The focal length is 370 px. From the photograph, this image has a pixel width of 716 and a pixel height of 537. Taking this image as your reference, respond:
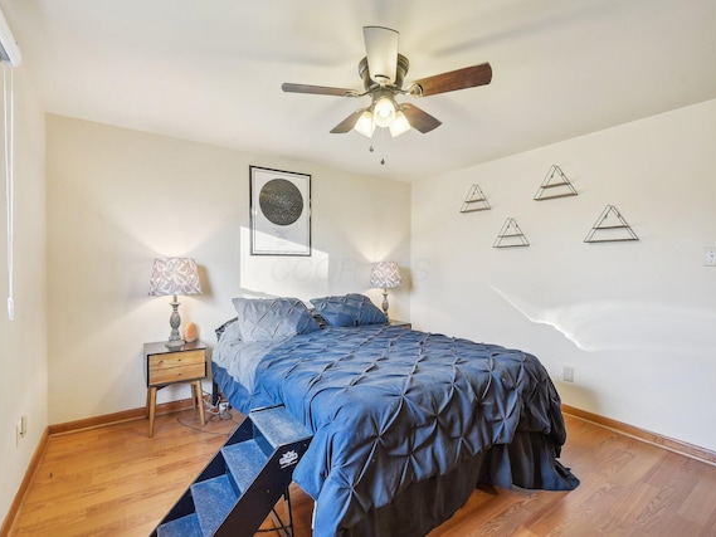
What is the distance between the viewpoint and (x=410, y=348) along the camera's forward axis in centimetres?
243

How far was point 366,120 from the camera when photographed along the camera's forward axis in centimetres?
209

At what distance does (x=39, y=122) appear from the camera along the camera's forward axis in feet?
8.00

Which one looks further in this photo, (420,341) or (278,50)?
(420,341)

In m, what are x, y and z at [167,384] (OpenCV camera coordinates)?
(-1.41, 0.86, 2.70)

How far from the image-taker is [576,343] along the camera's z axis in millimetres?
3180

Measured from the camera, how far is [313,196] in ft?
12.8

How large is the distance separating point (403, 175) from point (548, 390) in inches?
115

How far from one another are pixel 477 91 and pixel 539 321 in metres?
2.15

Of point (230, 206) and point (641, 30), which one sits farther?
point (230, 206)

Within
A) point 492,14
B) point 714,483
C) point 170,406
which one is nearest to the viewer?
point 492,14

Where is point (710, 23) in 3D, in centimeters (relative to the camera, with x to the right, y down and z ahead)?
(162, -113, 174)

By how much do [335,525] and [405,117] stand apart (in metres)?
1.95

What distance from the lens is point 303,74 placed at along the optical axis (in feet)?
6.96

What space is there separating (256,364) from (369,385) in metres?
0.96

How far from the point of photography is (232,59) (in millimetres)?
1973

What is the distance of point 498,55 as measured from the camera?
197 cm

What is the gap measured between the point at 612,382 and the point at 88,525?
11.6ft

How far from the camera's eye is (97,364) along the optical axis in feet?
9.14

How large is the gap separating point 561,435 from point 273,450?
5.60ft

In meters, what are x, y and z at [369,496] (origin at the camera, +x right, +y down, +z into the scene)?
(0.04, 0.86, 1.39)

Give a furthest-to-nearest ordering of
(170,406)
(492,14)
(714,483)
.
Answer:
(170,406) > (714,483) > (492,14)
